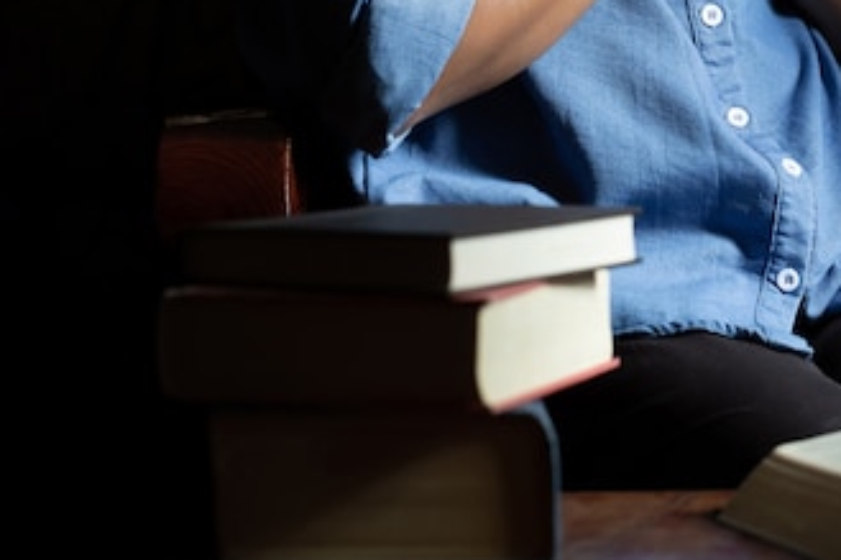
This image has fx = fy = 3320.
farther from camera: the closed book at pixel (387, 341) or the spot at pixel (338, 37)?
=> The spot at pixel (338, 37).
The spot at pixel (254, 280) — depth in meters?
=> Roughly 1.52 m.
What depth would a depth sensor at the camera report for the spot at pixel (507, 101) in meters?
=> Roughly 1.92 m.
Can you tell if the spot at pixel (740, 37) is more than 0.9 m away from the camera?
=> Yes.
Please determine how far apart the spot at pixel (740, 37) and the closed book at pixel (387, 341) are. Report lengths in meters.
=> Roughly 0.52 m.
